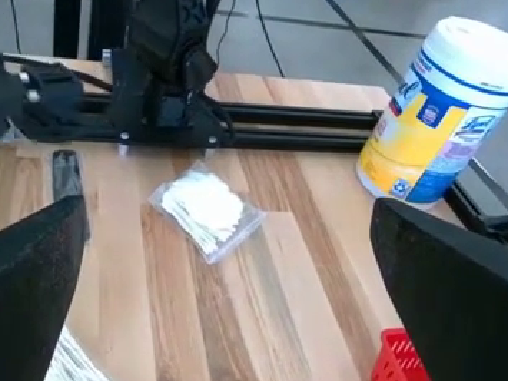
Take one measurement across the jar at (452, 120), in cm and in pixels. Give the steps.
True size ≈ 10.1 cm
Edges: (398, 88), (482, 139)
Size in pixels = √((482 − 398)² + (139 − 88)²) = 98 px
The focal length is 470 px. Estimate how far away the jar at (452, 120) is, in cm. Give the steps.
Distance = focal length × true size ÷ size in pixels = 470 × 10.1 ÷ 98 = 48.4 cm
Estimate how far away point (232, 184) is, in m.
0.549
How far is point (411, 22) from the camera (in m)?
3.617
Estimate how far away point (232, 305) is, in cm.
42.4
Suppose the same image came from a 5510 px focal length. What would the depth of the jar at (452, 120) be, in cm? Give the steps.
Distance = focal length × true size ÷ size in pixels = 5510 × 10.1 ÷ 98 = 567.9 cm
